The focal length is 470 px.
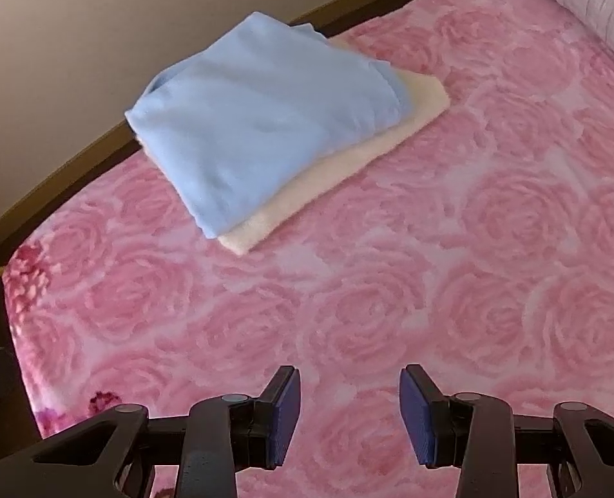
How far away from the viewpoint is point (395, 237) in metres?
0.52

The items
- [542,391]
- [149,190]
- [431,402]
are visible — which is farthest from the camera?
[149,190]

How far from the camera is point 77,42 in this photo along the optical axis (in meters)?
1.20

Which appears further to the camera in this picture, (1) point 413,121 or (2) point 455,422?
(1) point 413,121

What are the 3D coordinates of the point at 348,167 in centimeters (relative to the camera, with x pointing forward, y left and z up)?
(53.5, -4.5, 9.1)

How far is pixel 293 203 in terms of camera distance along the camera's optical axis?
0.52 meters

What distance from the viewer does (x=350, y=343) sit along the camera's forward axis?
0.46 metres

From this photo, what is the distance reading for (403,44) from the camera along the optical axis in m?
0.66

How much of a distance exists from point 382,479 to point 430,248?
0.24m

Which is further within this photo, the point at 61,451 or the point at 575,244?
the point at 575,244

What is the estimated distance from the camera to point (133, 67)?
1366 mm

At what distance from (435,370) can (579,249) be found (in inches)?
8.37

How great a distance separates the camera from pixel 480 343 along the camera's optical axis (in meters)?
0.44

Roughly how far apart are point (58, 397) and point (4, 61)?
3.583 ft

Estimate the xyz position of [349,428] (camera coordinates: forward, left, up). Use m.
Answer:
(0.418, -0.037, -0.163)

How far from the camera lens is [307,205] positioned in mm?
551

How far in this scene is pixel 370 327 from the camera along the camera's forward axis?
47.0cm

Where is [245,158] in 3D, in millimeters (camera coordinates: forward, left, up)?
(483, 62, 91)

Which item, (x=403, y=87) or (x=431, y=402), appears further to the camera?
(x=403, y=87)

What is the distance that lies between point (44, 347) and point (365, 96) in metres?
0.47

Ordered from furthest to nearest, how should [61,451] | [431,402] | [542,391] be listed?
[542,391], [431,402], [61,451]

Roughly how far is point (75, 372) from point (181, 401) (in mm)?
140

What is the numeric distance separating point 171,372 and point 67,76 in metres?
1.16
